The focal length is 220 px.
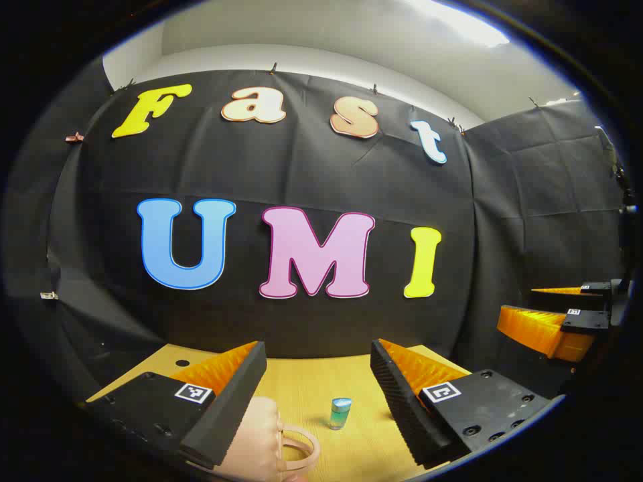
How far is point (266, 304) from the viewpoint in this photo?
638 millimetres

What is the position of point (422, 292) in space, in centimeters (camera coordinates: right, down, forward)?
(37.7, 21.6, 73.0)

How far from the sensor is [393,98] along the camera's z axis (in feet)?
2.590

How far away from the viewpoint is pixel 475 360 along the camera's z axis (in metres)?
0.641

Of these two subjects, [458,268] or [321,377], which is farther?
[458,268]

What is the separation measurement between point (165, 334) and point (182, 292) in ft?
0.825

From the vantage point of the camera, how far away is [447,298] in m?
0.756

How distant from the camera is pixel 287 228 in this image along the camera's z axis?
2.116 ft

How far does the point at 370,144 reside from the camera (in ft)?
2.365

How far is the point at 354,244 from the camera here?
26.61 inches

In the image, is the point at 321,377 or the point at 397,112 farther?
the point at 397,112

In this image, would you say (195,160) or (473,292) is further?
(473,292)

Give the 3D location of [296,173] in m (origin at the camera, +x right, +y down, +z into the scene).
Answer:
(-0.080, -0.242, 0.657)

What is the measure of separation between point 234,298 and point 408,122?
41.92 inches

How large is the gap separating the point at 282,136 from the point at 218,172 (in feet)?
0.830

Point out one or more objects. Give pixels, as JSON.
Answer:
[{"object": "bottle", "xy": [339, 413]}]

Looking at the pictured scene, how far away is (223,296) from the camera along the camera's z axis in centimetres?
61.2

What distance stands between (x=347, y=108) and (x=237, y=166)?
509mm
